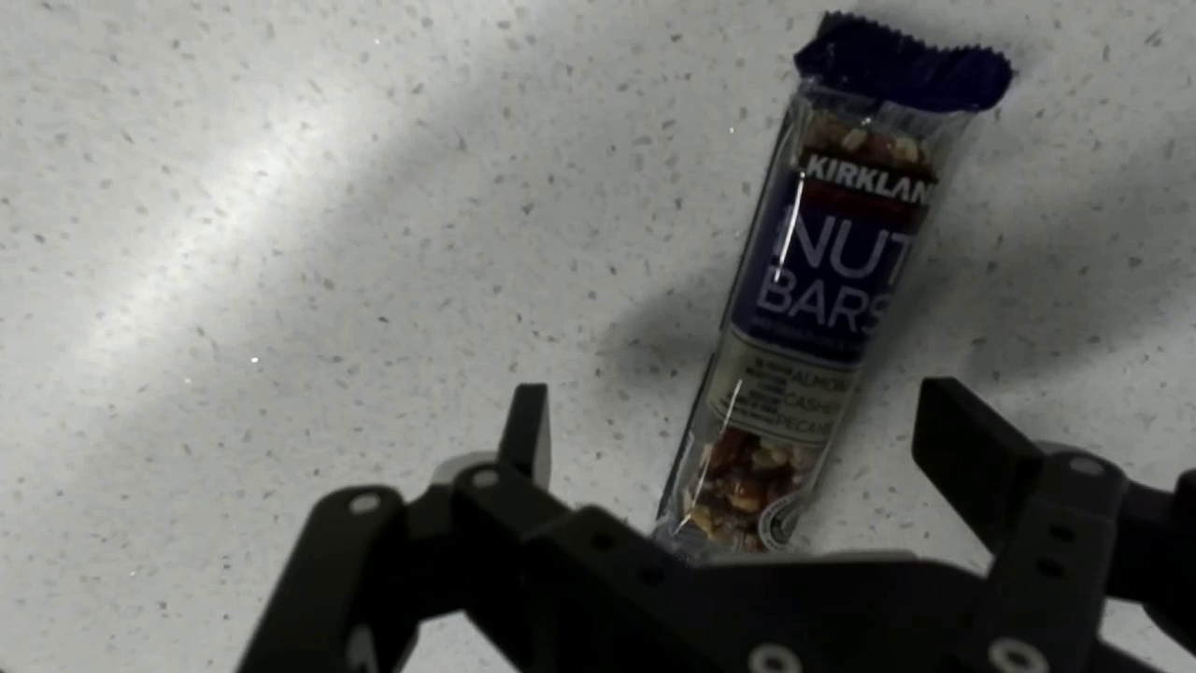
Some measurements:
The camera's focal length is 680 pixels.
Q1. The dark blue label: how wide?
A1. 1.3 in

Q2. I want to know how far the dark blue label is from the camera.
A2. 6.0 in

Q3. At what distance from the camera does the Kirkland nut bar appear?
A3. 5.6 in

